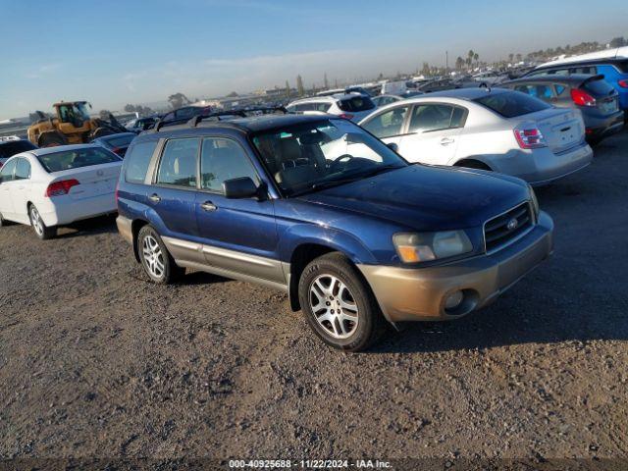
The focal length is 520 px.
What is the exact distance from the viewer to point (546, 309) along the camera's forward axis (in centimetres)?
409

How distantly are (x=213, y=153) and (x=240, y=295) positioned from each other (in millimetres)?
1446

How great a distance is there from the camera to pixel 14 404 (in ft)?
12.3

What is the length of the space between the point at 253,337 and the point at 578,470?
8.34 feet

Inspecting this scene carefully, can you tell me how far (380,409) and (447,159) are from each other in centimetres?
460

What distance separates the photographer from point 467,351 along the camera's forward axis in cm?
367

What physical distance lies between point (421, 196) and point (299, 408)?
169 cm

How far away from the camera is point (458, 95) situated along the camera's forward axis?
7.38 m

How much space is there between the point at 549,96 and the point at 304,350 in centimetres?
833

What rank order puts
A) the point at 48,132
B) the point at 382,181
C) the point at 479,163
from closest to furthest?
the point at 382,181 → the point at 479,163 → the point at 48,132

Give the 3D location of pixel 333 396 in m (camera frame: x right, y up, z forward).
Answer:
(0.12, -1.03, 3.35)

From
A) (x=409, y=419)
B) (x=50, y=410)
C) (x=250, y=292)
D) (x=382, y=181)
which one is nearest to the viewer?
(x=409, y=419)

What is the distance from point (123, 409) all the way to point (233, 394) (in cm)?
73

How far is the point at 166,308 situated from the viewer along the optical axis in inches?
204

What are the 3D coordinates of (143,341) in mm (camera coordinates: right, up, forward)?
(-1453, -909, 4477)

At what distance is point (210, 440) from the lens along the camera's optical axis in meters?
3.07

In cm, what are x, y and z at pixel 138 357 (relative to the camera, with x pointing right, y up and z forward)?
(-140, -98, 420)

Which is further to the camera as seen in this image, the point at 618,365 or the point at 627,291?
the point at 627,291

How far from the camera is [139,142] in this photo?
19.2 feet

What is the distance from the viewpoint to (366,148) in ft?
16.4

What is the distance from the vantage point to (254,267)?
439 centimetres

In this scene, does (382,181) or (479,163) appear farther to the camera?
(479,163)
